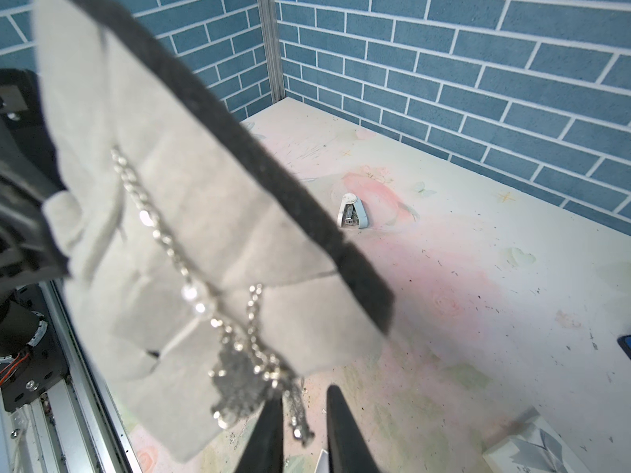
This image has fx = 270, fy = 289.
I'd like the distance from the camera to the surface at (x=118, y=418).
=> around 30.9 centimetres
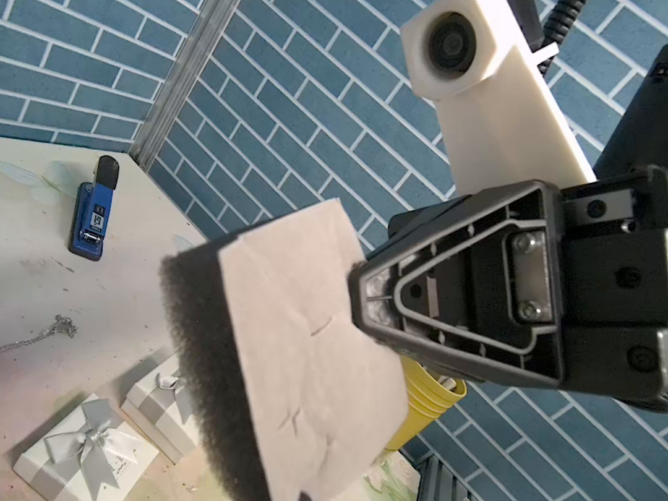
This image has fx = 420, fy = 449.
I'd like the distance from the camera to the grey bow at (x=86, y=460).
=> around 28.0 centimetres
